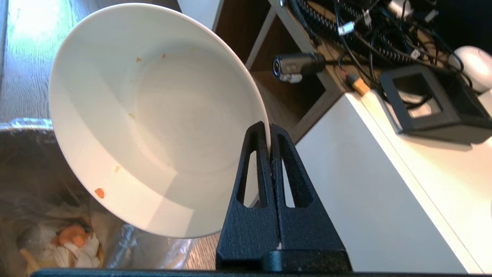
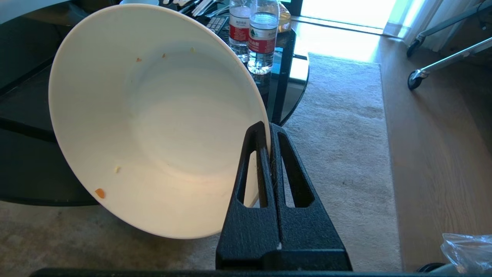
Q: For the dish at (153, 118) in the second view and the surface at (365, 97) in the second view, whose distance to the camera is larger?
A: the surface at (365, 97) in the second view
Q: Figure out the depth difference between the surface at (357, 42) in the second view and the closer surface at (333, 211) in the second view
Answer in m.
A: 0.809 meters
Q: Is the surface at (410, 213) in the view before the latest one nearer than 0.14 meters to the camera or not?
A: nope
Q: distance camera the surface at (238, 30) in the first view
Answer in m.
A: 0.635 meters
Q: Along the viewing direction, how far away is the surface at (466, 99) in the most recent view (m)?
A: 1.303 meters
